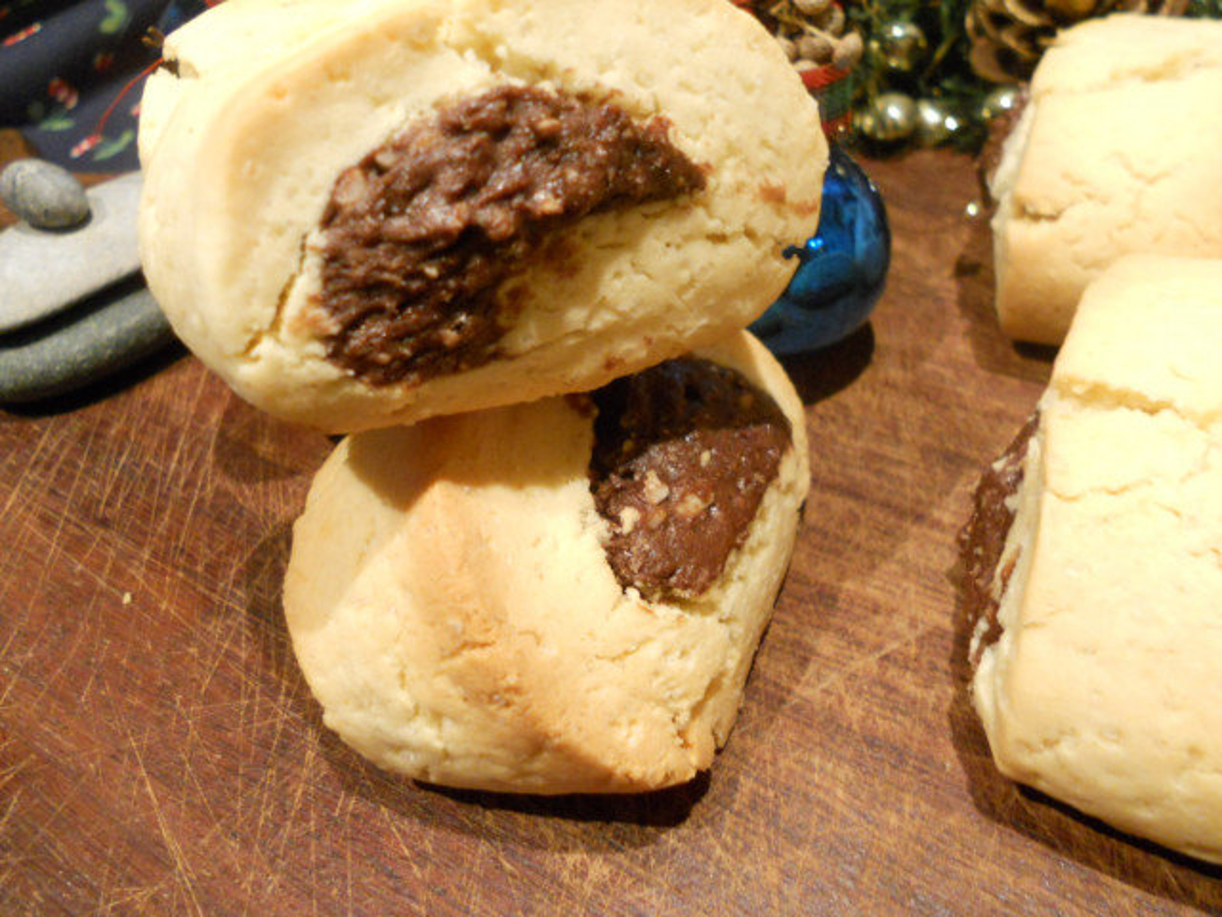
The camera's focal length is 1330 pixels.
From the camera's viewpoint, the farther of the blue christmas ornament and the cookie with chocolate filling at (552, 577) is the blue christmas ornament.
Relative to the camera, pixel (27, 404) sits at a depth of twenty centimetres.
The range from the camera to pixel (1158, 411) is fourteen centimetres.
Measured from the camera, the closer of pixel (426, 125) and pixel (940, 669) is pixel (426, 125).
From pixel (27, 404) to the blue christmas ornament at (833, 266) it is twelve centimetres.
